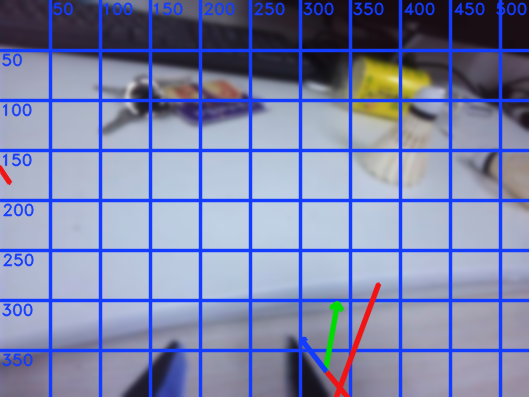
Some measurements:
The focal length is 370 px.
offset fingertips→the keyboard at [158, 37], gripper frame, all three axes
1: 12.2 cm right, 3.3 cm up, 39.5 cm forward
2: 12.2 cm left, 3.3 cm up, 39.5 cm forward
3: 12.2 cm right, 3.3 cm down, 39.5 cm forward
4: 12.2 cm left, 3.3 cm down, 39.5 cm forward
2: 12.2 cm left, 3.3 cm up, 39.5 cm forward
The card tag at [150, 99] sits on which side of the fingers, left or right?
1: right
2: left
2: left
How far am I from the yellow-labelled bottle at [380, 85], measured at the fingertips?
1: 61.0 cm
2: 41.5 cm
2: 41.5 cm
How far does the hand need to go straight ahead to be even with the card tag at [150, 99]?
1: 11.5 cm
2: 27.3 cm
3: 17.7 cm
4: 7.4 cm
2: 27.3 cm
